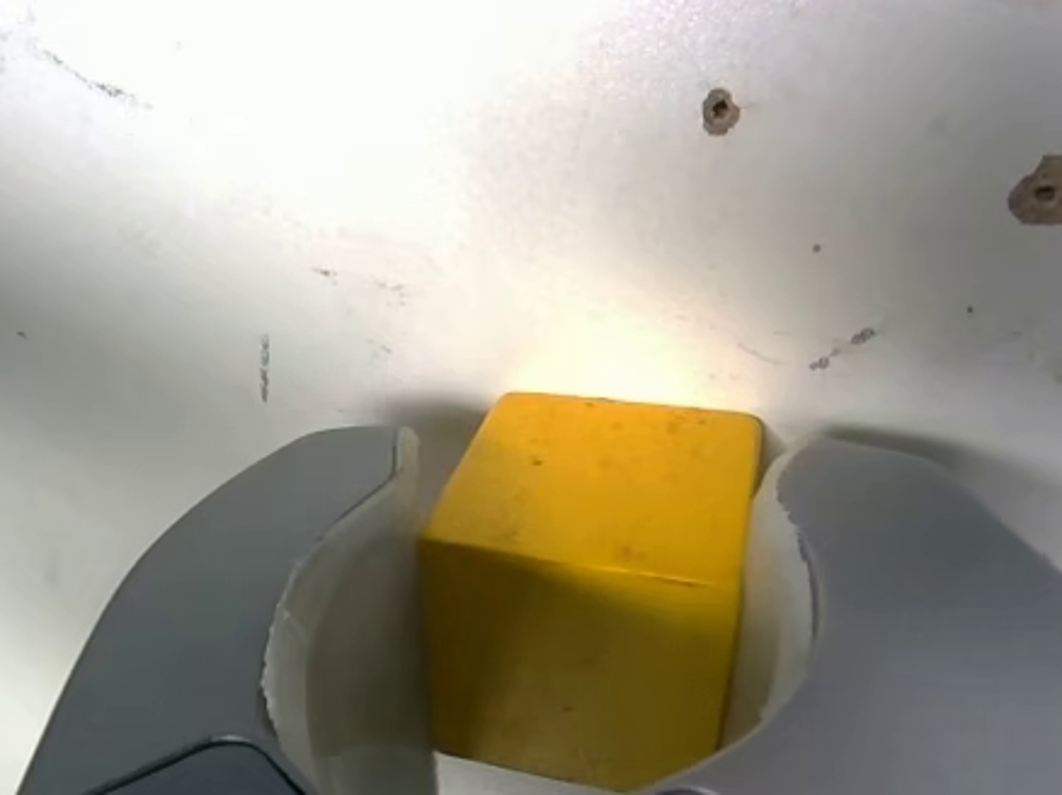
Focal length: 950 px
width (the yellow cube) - 1.5 inches
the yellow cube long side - 2.1 inches
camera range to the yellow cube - 4.6 inches
